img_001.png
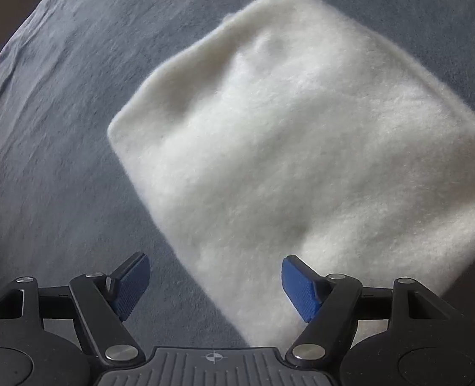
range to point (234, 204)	26 centimetres
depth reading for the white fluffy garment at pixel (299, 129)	25 centimetres
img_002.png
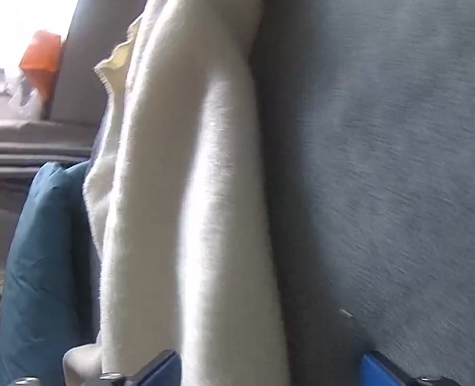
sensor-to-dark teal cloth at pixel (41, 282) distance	65 centimetres
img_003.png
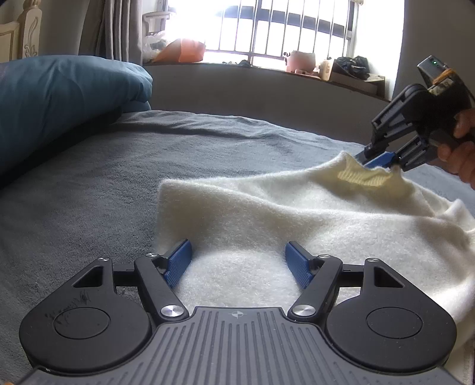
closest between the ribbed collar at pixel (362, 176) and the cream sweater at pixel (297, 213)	The cream sweater
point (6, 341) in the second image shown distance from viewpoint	63 centimetres
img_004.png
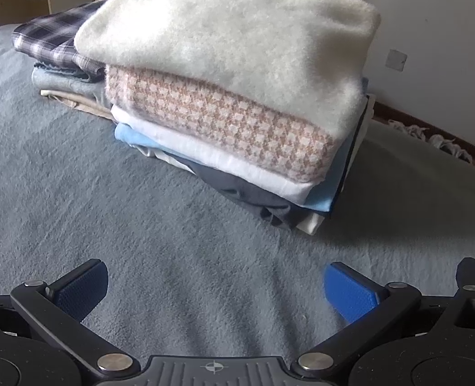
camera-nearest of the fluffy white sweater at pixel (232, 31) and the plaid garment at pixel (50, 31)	The fluffy white sweater
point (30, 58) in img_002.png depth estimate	129 centimetres
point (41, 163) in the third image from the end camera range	130 centimetres
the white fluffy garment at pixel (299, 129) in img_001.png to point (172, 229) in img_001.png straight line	15 centimetres
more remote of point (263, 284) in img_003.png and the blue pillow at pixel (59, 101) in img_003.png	The blue pillow at pixel (59, 101) in img_003.png
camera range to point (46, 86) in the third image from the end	138 centimetres
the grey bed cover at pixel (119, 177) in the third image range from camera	25 centimetres
